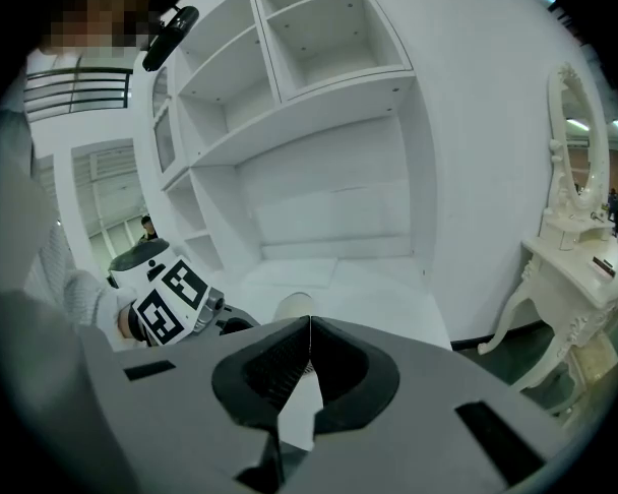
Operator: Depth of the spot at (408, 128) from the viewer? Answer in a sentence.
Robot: Relative to the camera, the spot at (408, 128) sits at a depth of 31.7cm.
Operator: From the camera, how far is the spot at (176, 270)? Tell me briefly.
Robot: The camera depth at the spot at (176, 270) is 14.8cm.
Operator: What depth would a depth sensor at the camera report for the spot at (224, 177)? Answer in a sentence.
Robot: The camera's distance to the spot at (224, 177) comes out to 58.3cm.
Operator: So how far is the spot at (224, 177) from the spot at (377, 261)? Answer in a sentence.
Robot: The 3D distance between the spot at (224, 177) and the spot at (377, 261) comes to 72.4cm.
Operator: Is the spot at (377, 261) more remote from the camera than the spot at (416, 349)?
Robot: yes
